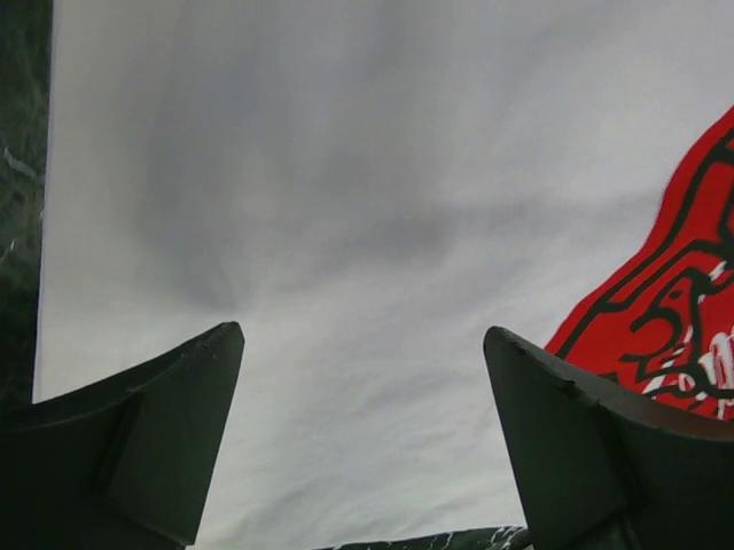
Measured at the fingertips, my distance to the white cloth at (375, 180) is 0.053 metres.
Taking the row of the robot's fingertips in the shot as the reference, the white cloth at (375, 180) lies above it.
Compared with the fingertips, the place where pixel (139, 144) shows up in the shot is higher.
